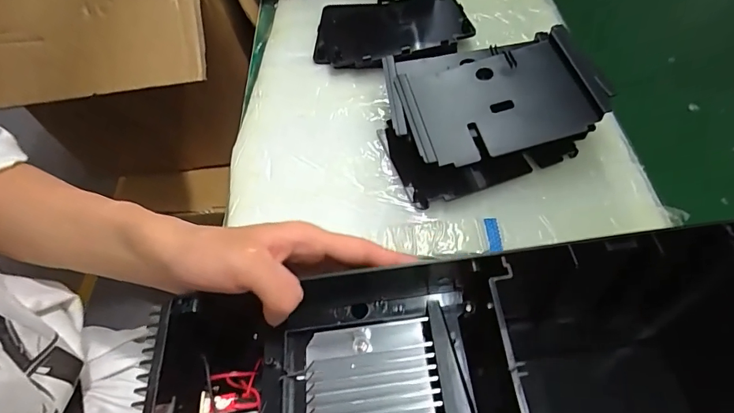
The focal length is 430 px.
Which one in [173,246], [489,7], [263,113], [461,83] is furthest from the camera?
[489,7]

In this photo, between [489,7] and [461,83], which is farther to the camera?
[489,7]

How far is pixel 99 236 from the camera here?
291mm

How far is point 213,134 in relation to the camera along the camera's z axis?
0.850 meters

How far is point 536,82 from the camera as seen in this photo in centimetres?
42.3

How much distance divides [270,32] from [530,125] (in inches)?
15.71

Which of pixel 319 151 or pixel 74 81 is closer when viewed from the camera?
pixel 319 151

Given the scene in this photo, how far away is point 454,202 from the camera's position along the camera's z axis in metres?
0.419

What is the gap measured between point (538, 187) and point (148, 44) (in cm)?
50.0

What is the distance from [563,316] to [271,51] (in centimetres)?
49.1

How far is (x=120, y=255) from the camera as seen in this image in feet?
0.930

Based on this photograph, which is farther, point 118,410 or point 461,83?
point 461,83

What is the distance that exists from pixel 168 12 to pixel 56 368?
0.434 meters

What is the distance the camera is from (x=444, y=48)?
1.709 ft

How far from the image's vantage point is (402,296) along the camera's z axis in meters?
0.274

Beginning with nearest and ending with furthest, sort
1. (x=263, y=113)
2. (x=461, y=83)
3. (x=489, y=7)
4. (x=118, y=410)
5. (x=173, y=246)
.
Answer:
(x=173, y=246) < (x=118, y=410) < (x=461, y=83) < (x=263, y=113) < (x=489, y=7)

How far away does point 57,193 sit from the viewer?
325mm

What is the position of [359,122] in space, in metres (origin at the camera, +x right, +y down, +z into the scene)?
(-0.008, -0.099, 0.504)

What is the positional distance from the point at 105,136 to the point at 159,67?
43.1 cm

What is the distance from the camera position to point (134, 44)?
1.832ft

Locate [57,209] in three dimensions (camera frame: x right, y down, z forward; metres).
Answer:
(-0.213, 0.002, 0.314)

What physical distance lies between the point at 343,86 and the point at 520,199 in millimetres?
259

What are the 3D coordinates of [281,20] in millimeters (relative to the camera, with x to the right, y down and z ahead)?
(-124, -273, 637)
